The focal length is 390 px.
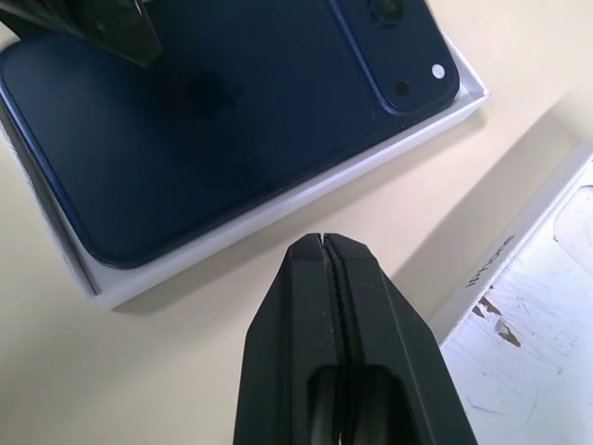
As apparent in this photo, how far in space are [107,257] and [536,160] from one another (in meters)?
0.18

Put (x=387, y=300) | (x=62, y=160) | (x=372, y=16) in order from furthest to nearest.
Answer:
1. (x=372, y=16)
2. (x=62, y=160)
3. (x=387, y=300)

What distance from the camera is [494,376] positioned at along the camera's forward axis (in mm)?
137

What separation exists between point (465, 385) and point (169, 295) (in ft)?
0.35

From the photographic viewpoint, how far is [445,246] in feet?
0.51

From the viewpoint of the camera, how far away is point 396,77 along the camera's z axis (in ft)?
0.52

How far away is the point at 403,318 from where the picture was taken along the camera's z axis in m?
0.07

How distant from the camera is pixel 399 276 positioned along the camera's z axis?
0.15m

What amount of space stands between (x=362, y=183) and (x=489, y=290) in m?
0.06

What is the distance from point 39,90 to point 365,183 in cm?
11.8

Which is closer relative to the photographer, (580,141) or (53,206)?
(53,206)

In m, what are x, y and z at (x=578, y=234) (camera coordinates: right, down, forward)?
(0.115, 0.005, 0.161)

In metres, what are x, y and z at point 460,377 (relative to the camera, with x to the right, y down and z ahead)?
(0.056, 0.054, 0.135)

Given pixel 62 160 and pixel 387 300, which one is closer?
pixel 387 300

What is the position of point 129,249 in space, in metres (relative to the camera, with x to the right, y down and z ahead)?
(-0.053, 0.009, 0.124)

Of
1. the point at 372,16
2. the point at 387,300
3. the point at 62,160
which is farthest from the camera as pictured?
the point at 372,16

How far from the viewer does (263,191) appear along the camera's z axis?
0.450 ft

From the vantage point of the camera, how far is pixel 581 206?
0.17 metres

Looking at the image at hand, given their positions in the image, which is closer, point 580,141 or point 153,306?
point 153,306

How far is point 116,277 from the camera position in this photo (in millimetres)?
125

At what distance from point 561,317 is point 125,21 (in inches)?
6.92

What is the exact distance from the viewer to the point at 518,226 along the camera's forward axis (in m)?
0.16

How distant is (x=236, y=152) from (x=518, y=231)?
0.378 ft
